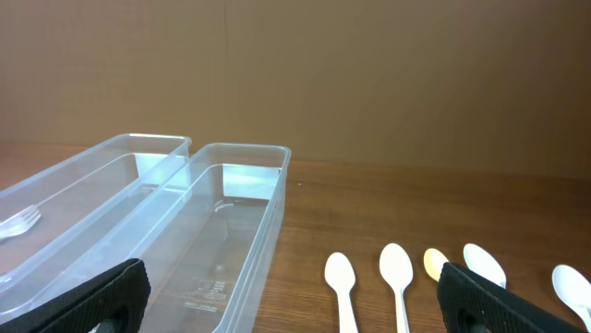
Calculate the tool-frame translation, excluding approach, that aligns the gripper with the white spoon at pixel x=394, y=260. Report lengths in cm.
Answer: 11.7 centimeters to the right, 17.3 centimeters down
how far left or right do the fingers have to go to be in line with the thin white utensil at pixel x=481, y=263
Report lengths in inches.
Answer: 8.6 inches to the right
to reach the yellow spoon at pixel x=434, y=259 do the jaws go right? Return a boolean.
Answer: True
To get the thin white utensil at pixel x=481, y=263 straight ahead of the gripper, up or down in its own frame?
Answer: Down
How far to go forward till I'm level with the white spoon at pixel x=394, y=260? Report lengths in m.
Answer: Approximately 0.199 meters
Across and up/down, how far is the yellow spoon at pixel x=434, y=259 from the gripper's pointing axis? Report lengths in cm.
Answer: 16.6 centimeters to the right, 17.5 centimeters down
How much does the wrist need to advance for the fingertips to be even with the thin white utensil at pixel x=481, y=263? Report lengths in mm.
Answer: Approximately 197 millimeters
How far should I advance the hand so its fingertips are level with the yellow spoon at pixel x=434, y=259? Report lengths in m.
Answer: Approximately 0.203 meters
